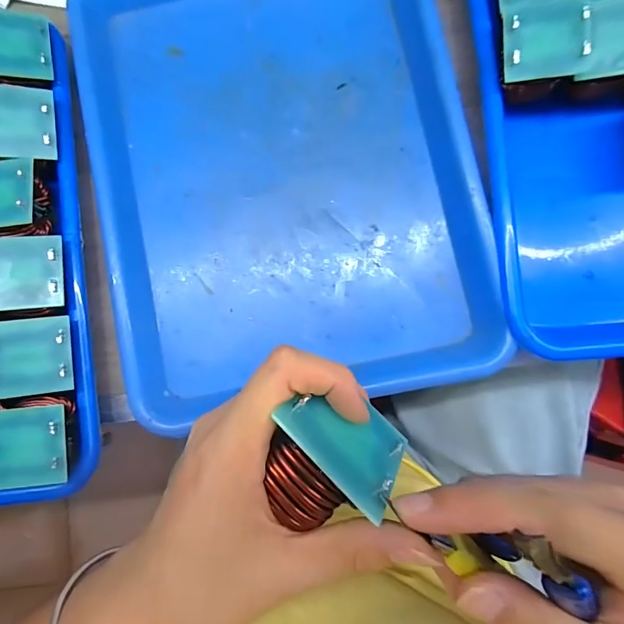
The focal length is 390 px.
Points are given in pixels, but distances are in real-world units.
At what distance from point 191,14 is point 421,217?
232mm

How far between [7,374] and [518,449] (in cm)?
37.7

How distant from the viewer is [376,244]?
0.905 feet

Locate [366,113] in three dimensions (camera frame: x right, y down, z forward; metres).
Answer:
(0.038, -0.145, 0.280)

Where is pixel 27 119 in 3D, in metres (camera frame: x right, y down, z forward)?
(-0.185, -0.125, 0.232)

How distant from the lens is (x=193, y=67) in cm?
27.9

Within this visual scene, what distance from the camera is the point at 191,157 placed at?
10.86 inches

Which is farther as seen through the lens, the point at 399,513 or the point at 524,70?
the point at 524,70

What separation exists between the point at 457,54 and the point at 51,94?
28.4 cm

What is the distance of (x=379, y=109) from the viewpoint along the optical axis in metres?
0.280

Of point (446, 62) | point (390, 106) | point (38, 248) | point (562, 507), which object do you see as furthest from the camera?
point (390, 106)

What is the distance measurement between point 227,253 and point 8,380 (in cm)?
15.4

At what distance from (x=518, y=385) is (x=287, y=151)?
0.263 m

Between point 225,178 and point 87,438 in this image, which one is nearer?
point 87,438

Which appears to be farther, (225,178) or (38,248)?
(225,178)

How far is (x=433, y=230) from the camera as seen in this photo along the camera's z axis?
27.6cm

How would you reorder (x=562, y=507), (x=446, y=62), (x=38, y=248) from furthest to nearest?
(x=446, y=62)
(x=38, y=248)
(x=562, y=507)

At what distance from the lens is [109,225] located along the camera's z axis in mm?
243

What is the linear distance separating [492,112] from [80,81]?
27.5 centimetres

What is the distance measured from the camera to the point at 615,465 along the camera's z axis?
626 millimetres

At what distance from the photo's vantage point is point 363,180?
277 mm

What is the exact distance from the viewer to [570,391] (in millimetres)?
337

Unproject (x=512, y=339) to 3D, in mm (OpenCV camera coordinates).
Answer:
(119, 15, 247)
